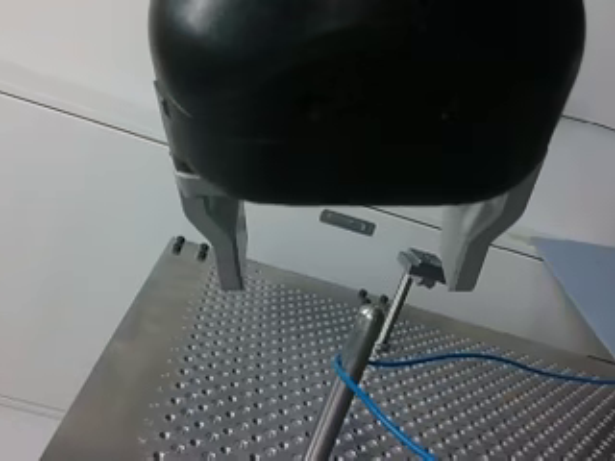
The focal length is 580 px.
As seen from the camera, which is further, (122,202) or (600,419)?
(122,202)

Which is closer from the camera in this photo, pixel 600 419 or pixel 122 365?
pixel 122 365

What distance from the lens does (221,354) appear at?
0.493 metres

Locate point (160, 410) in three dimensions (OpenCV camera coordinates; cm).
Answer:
(-10.0, 12.3, 39.4)

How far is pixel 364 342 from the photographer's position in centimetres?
25.3

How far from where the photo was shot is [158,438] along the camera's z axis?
0.367m

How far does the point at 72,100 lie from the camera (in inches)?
45.85

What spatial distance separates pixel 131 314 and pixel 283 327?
151mm

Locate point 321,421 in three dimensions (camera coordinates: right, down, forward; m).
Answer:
(0.007, 0.088, 0.266)

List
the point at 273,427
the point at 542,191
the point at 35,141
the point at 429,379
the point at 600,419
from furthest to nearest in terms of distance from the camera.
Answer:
1. the point at 542,191
2. the point at 35,141
3. the point at 600,419
4. the point at 429,379
5. the point at 273,427

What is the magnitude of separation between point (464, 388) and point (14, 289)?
3.271 ft

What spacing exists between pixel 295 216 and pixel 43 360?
641 millimetres

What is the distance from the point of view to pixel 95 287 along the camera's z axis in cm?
122.0

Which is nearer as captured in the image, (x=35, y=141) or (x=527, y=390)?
(x=527, y=390)

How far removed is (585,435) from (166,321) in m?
0.420

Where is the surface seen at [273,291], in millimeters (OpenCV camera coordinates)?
(-39, 70, 669)

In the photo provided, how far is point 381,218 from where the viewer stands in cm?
120.3

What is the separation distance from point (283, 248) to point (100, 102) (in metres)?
0.485

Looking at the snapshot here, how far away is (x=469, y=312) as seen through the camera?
1308mm

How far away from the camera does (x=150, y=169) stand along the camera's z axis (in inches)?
45.28

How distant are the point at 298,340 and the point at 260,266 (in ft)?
0.616

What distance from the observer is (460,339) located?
71.5 cm

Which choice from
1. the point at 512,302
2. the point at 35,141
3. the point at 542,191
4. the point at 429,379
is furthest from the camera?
the point at 542,191
